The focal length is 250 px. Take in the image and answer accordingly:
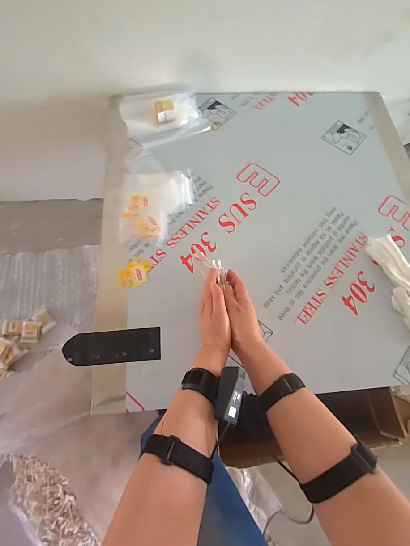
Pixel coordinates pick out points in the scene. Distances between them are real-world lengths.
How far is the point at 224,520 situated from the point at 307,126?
849mm

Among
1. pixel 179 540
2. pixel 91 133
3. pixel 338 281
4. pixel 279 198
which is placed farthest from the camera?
pixel 91 133

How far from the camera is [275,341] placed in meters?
0.487

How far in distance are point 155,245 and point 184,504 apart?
42.5 centimetres

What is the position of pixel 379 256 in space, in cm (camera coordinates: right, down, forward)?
(38.1, -3.6, 54.5)

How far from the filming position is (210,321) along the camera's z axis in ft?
1.396

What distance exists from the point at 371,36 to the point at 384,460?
4.052 feet

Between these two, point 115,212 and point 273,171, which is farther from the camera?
point 273,171

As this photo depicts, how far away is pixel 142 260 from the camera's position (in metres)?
0.534

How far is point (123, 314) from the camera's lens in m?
0.495

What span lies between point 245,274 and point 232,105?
19.44 inches

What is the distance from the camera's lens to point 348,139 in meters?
0.669

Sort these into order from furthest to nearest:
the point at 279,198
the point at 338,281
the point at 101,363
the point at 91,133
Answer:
the point at 91,133 → the point at 279,198 → the point at 338,281 → the point at 101,363

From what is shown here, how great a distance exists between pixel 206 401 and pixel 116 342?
0.222 meters

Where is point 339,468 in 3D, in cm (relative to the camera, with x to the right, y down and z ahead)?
(15.9, 23.1, 29.6)

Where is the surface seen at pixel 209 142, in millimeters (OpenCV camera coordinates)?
(12, -341, 653)

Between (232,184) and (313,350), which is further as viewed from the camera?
(232,184)

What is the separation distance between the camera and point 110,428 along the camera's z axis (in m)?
0.612

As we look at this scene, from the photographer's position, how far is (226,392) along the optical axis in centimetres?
34.7

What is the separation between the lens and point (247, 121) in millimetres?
679

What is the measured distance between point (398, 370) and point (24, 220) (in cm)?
132.7

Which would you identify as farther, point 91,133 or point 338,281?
point 91,133

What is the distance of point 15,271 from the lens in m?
0.959
